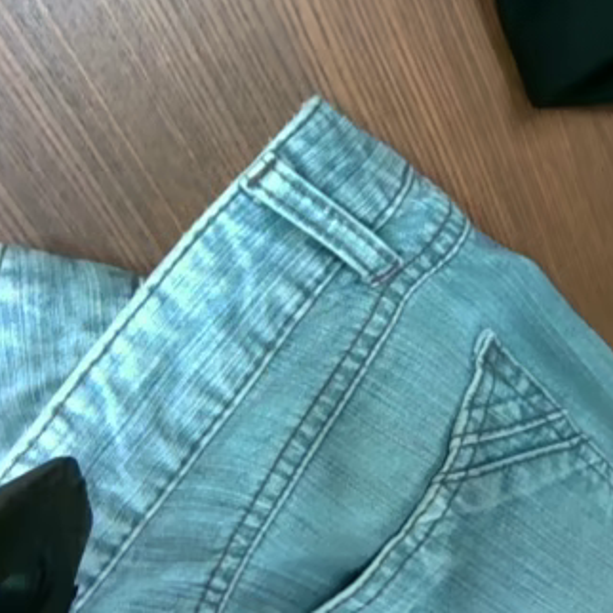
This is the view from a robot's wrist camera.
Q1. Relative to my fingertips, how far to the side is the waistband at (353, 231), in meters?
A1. Looks like 0.010 meters left.

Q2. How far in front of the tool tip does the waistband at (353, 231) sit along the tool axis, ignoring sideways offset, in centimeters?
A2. That'd be 9.3 centimeters.

